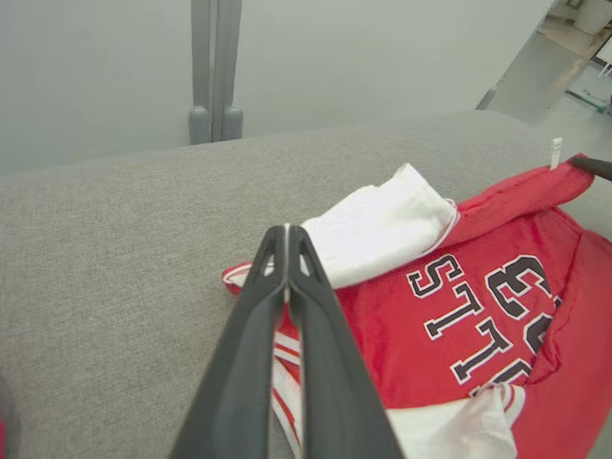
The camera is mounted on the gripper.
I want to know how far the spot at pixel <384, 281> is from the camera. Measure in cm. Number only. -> 25.4
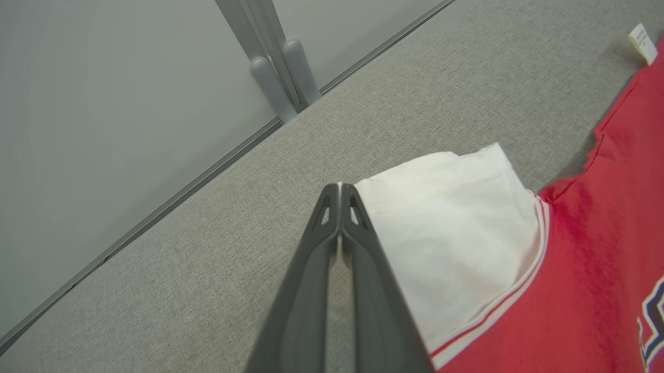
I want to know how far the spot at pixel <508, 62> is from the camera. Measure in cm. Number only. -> 23.9
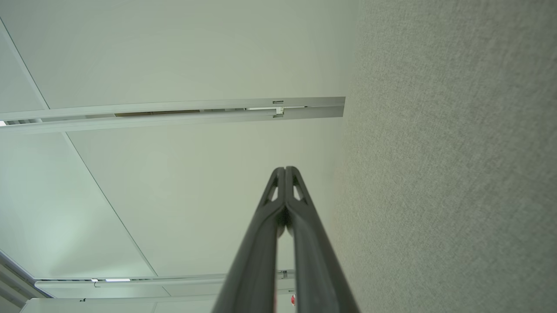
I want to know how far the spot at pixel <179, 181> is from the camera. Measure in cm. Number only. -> 89.1
